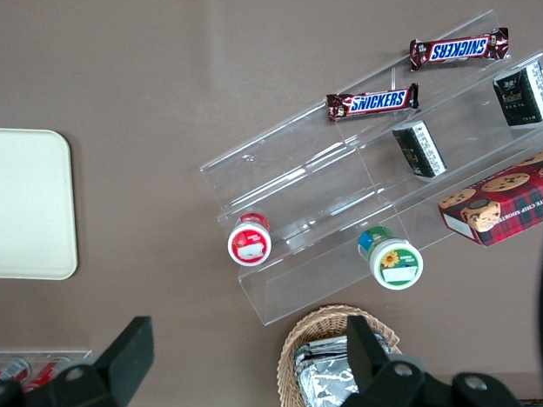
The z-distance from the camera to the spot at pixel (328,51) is 54.8 centimetres.
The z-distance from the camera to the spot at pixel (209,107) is 56.3 centimetres.
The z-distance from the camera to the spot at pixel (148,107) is 56.3 centimetres.
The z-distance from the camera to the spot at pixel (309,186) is 58.3 centimetres.
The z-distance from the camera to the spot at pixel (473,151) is 56.6 centimetres.
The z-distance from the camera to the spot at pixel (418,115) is 51.6 centimetres.
